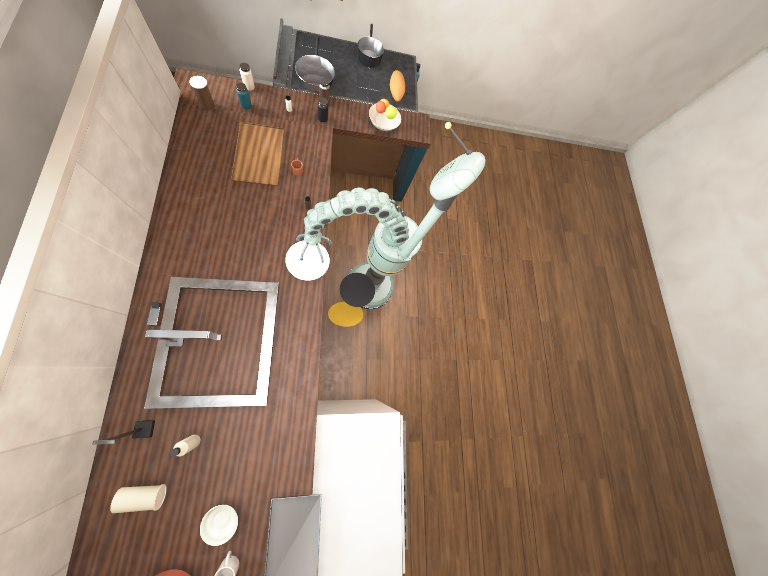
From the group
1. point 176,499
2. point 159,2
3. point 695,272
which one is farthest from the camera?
point 695,272

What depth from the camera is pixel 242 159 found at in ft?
6.617

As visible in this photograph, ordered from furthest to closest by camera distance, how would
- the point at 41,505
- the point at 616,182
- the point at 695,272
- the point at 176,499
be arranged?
the point at 616,182
the point at 695,272
the point at 176,499
the point at 41,505

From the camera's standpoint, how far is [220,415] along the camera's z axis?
5.249 ft

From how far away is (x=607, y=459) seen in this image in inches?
117.41

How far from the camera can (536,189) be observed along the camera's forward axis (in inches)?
147.63

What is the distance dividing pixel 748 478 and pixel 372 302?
4.123m

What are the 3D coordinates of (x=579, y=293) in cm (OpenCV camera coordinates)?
(232.0, 6.5, 345.9)

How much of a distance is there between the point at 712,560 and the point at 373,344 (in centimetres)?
405.7

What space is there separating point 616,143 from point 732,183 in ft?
4.847

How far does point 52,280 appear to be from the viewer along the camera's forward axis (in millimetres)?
1151

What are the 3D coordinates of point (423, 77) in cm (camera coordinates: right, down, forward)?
(43.8, -233.3, 322.9)

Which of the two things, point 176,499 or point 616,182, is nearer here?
point 176,499

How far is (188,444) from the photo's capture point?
141.3 cm

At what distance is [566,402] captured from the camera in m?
3.054

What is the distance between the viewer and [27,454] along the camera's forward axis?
109.0 cm

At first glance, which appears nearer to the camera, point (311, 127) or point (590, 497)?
point (311, 127)

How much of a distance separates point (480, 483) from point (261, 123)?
3.519 metres

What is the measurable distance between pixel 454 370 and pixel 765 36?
444.1 centimetres

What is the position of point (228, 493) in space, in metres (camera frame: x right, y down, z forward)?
(-0.809, 1.070, 1.517)

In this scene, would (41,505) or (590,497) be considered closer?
(41,505)

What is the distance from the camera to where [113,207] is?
145.5cm

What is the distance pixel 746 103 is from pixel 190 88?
208.37 inches
